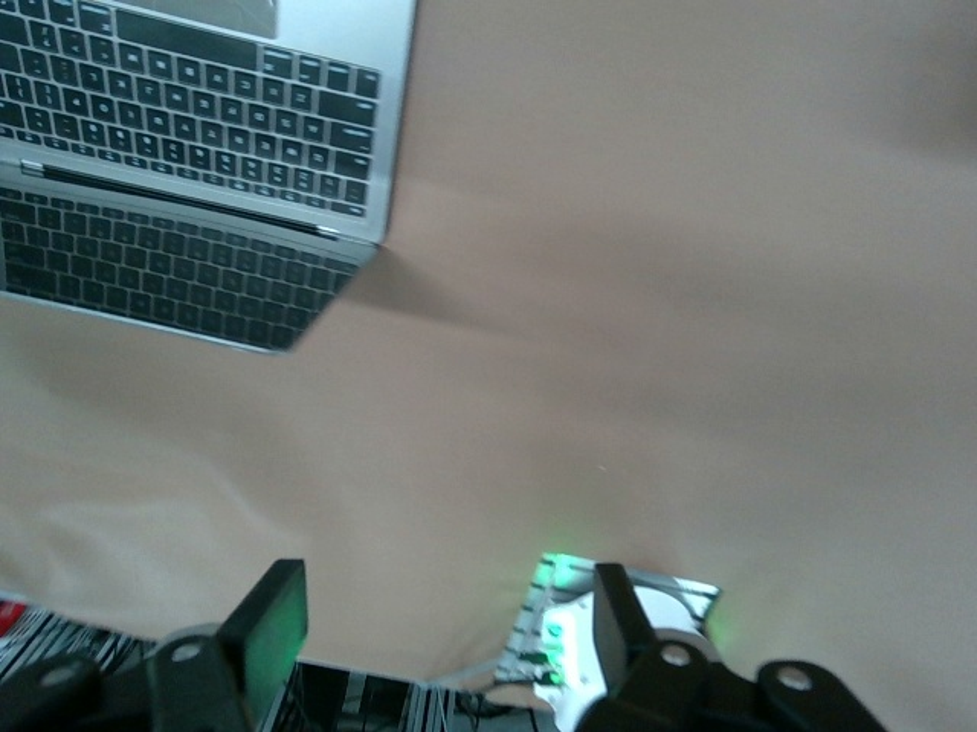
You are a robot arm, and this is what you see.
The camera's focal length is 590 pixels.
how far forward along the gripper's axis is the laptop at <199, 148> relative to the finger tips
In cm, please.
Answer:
Around 27.9 cm
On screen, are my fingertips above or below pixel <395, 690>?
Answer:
Above
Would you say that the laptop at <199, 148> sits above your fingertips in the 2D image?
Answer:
Yes
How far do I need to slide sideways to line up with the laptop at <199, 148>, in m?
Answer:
0.195 m to the left
